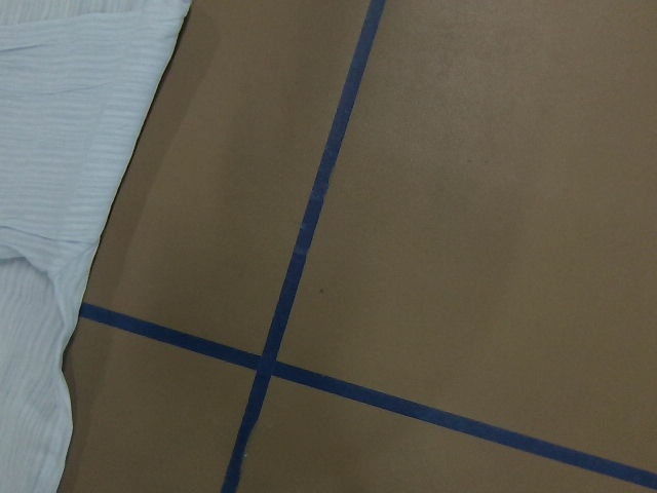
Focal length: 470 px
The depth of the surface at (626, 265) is 30.7 cm.
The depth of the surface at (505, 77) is 31.6 cm.
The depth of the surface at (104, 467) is 30.8 cm.
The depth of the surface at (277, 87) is 32.0 cm.
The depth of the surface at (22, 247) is 30.8 cm.
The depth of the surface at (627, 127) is 31.2 cm.
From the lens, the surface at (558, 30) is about 31.7 cm away.
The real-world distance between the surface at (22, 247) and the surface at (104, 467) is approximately 15.3 cm.
